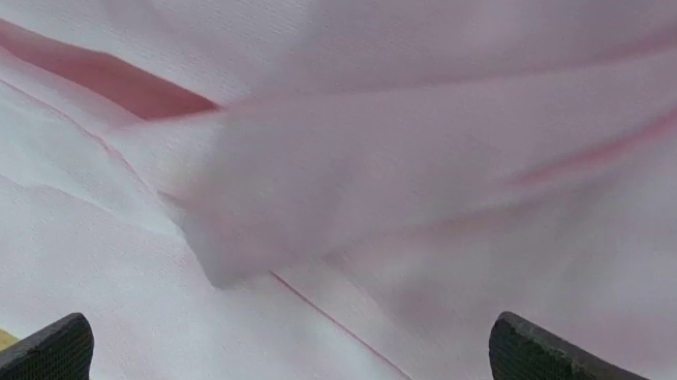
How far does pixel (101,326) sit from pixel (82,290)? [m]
0.014 m
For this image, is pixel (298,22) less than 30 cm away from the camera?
yes
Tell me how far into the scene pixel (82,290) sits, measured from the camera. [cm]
20.9 cm
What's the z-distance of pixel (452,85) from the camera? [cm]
17.0 cm
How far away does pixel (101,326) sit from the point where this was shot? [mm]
214 mm
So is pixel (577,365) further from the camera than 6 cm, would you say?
yes
